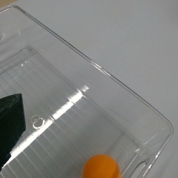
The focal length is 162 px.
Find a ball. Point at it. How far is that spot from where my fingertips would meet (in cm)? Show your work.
Where the fingertips would meet: at (102, 99), depth ≈ 11.4 cm
Ball: at (102, 167), depth ≈ 16.6 cm
Ahead = object depth - fingertip depth = 16.6 - 11.4 = 5.2 cm
Right of the fingertips ≈ 0.4 cm
Down from the fingertips ≈ 7.3 cm
Distance = √(ahead² + right² + down²) = √(5.2² + 0.4² + 7.3²) = 9.0 cm
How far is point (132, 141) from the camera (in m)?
0.220
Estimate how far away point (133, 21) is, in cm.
35.4
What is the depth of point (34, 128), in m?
0.219
